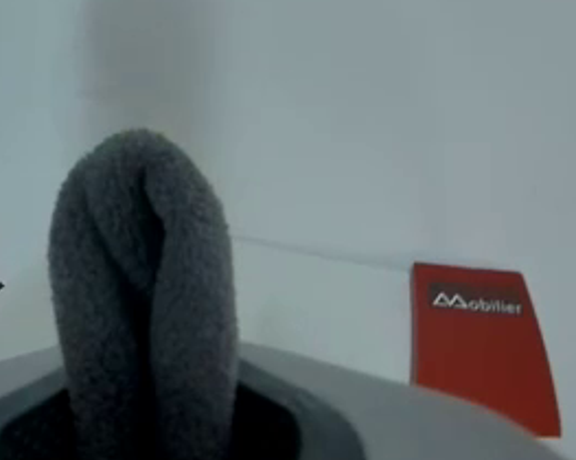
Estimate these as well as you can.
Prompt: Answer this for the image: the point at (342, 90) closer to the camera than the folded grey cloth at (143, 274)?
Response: no

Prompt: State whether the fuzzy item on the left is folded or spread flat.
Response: Folded over

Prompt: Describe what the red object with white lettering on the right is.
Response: It is a flat-looking red item, possibly a booklet or folder, with a label that seems to read "Mobilier".

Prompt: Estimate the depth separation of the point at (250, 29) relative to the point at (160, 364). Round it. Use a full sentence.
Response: The point at (250, 29) sits deeper in the scene than the point at (160, 364), by 35 centimetres.

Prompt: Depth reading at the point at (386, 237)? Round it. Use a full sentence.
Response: The point at (386, 237) has a depth from the camera of 54 centimetres.

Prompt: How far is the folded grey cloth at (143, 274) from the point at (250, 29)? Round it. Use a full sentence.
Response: Taking depth into account, the folded grey cloth at (143, 274) and the point at (250, 29) are 45 centimetres apart.

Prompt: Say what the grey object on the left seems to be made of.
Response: It seems to be made of soft, fuzzy fabric like terry towelling.

